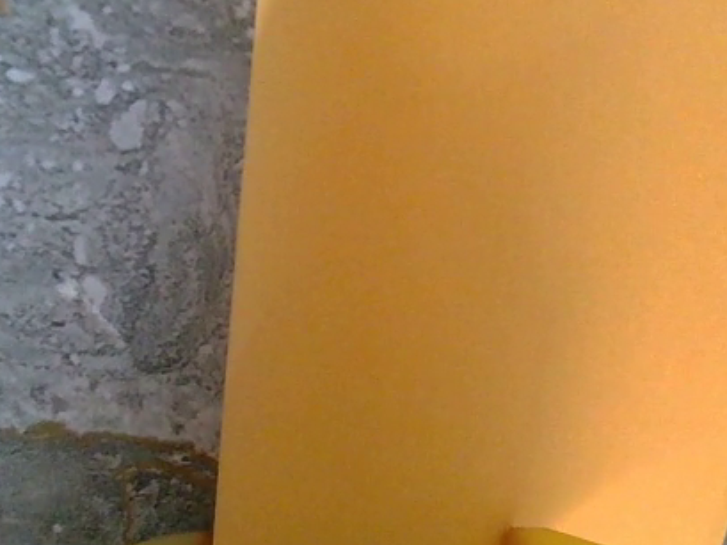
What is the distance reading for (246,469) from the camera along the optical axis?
0.075 meters

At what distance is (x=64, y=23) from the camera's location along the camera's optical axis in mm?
69

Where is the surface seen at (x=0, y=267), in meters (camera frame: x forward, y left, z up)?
(0.073, 0.039, 0.001)

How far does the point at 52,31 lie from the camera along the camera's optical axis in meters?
0.068

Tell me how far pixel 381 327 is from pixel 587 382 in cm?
2.9

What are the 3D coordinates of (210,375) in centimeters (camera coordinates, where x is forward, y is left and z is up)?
(8.3, 1.8, -1.2)

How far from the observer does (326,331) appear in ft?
0.247

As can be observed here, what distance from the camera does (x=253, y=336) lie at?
0.242 ft

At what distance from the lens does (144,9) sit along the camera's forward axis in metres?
0.070

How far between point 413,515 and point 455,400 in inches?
0.59

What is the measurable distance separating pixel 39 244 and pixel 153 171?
0.047 feet

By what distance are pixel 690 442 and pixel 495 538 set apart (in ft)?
0.104

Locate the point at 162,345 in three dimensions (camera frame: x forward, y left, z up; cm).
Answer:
(8.0, 2.3, -0.9)

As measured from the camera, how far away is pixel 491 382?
0.083 meters

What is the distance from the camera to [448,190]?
0.252 ft

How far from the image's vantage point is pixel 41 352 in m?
0.076

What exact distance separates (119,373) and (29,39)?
37 millimetres
